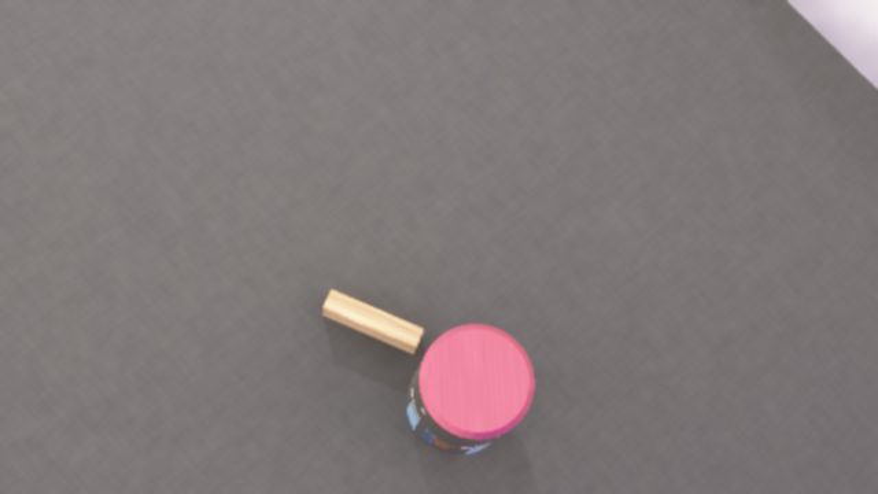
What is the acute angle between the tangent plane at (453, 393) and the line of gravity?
90°
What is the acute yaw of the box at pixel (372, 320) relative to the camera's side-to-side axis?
22°
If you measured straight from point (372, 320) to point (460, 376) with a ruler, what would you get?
11.2 centimetres
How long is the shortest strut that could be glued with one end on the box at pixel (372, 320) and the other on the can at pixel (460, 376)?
1.1 centimetres
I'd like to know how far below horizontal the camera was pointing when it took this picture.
73°
